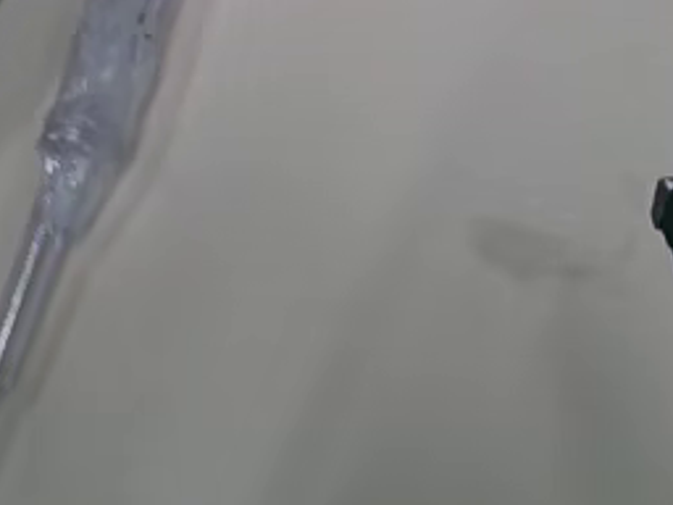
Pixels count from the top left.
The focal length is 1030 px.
**Question:** What's the 3D distance the spot at pixel [264, 251] to the spot at pixel [1, 393]?
**Answer:** ~4.5 centimeters.

**Question:** is the spot at pixel [127, 343] further away than 7 centimeters from cam
Answer yes or no.
**Answer:** Yes.

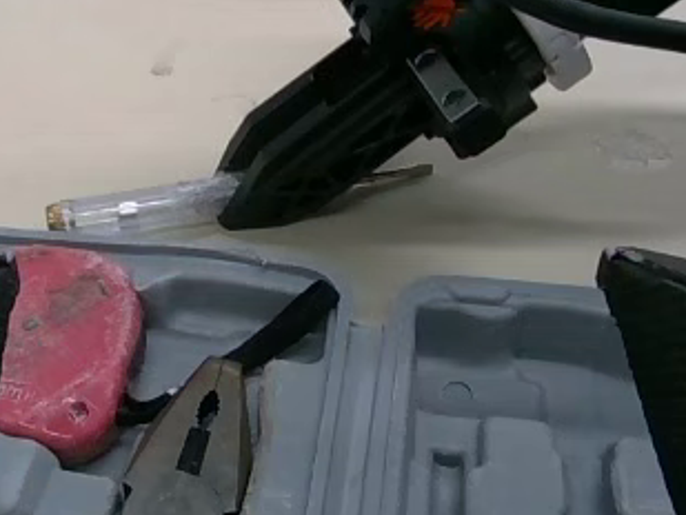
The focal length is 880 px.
**Question:** What's the 3D distance the spot at pixel [343, 81] to the spot at pixel [36, 249]?
**Answer:** ~9.7 centimeters.

**Question:** is the spot at pixel [58, 374] further away than 10 centimeters from cam
Answer yes or no.
**Answer:** Yes.

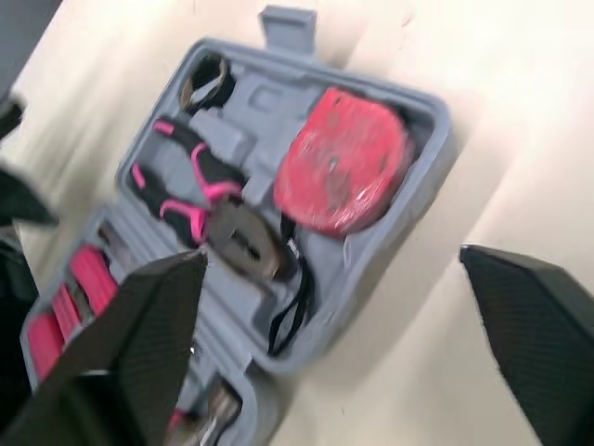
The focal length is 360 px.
**Question:** What's the 3D distance the spot at pixel [407, 349] to the spot at pixel [281, 124]?
**Answer:** ~11.9 centimeters.

**Question:** is the spot at pixel [200, 124] further away than 52 centimeters from cam
Answer yes or no.
**Answer:** No.

